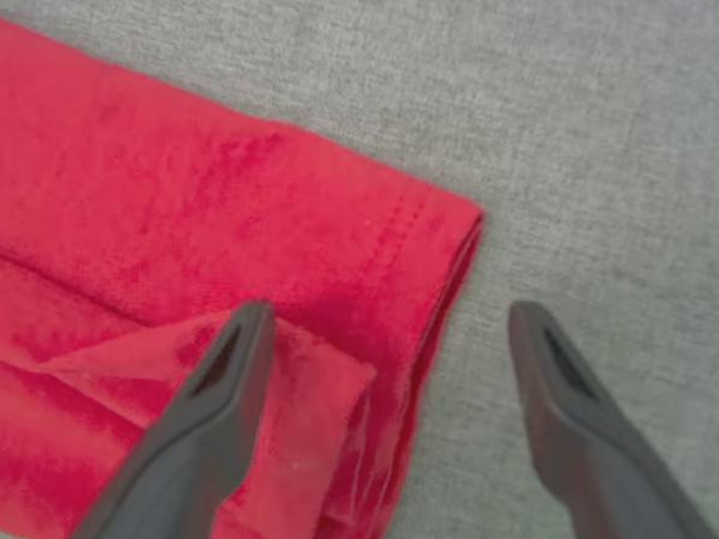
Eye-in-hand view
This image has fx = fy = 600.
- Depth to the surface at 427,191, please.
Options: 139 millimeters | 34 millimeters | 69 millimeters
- 139 millimeters
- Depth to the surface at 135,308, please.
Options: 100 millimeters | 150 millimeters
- 150 millimeters
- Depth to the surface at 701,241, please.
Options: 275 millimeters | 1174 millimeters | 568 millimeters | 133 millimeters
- 133 millimeters
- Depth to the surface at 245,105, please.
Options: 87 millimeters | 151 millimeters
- 151 millimeters
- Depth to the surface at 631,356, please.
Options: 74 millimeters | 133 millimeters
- 133 millimeters
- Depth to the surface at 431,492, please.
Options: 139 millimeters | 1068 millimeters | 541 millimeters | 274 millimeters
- 139 millimeters
